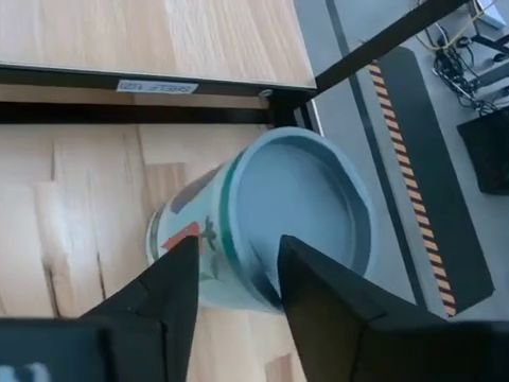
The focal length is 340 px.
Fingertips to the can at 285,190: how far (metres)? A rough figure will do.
0.03 metres.

